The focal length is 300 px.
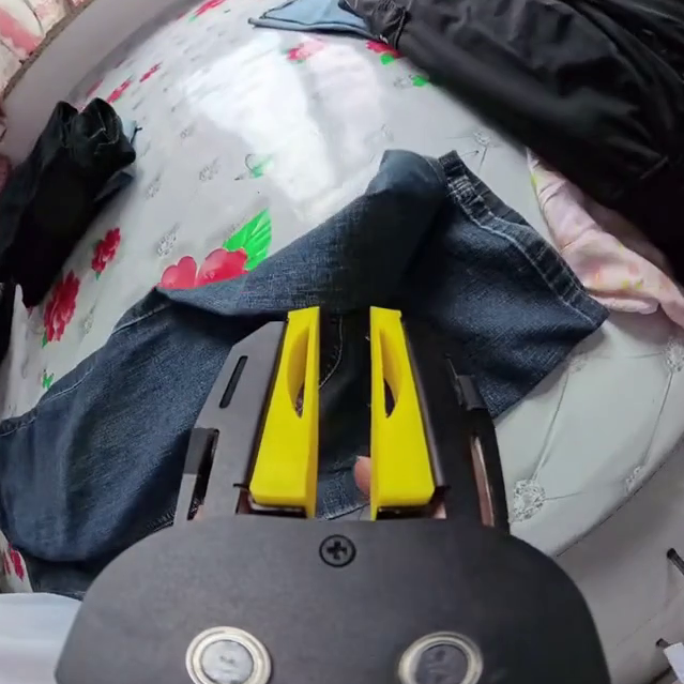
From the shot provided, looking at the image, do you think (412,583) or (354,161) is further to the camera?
(354,161)

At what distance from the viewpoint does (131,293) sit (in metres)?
0.34

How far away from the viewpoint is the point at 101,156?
331 mm

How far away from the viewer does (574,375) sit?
201 mm

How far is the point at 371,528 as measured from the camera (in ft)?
0.17

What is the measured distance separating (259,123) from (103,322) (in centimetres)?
36.4

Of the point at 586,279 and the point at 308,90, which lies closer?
the point at 586,279

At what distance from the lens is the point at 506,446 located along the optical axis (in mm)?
207

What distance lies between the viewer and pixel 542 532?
0.608 ft

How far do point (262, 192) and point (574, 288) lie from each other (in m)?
0.33

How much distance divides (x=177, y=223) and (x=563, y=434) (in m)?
0.48

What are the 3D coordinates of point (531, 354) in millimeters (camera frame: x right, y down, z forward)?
(146, 12, 206)

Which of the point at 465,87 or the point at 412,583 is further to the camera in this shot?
the point at 465,87

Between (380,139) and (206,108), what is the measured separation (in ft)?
1.15

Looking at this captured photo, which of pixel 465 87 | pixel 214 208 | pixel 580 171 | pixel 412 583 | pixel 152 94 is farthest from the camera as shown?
pixel 152 94

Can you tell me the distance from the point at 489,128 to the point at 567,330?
0.23 meters

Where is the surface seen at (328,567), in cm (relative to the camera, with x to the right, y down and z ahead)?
(-0.2, 4.0, 4.5)

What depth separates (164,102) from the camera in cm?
44.9

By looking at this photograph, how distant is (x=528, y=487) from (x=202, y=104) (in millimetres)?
696

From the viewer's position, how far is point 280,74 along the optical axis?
1.180ft

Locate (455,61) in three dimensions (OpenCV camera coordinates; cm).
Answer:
(12.8, -29.8, 22.2)

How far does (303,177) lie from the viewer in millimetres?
300

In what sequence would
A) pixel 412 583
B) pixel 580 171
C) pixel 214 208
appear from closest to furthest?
pixel 412 583, pixel 580 171, pixel 214 208
